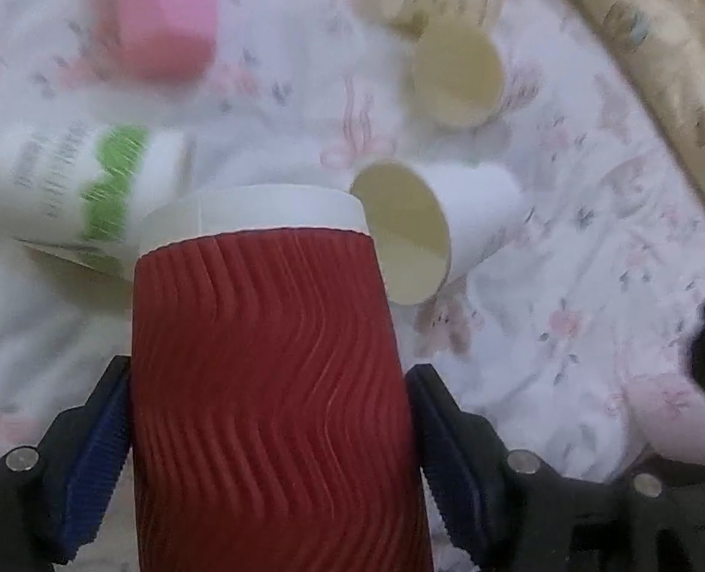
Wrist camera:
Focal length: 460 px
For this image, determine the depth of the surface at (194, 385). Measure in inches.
3.5 inches.
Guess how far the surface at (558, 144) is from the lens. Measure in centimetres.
32.6 centimetres.
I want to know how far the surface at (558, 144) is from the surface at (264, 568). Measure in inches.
13.7 inches.
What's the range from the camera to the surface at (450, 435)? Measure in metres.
0.093 metres.
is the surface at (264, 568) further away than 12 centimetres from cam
No.
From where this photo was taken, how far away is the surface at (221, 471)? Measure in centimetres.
8.3 centimetres.
